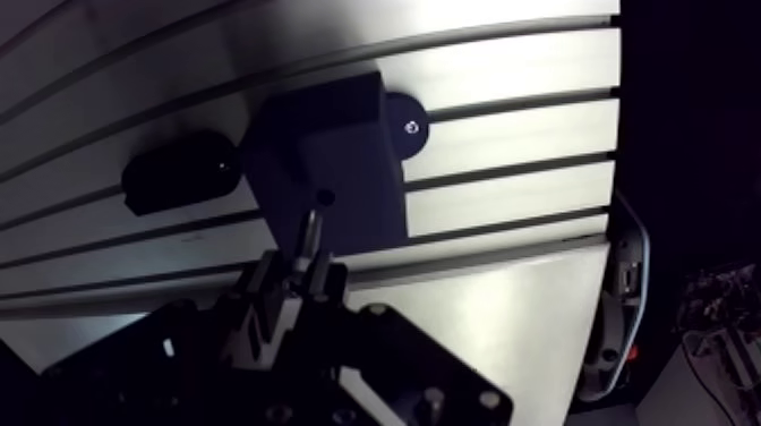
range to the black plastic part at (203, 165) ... 28 cm
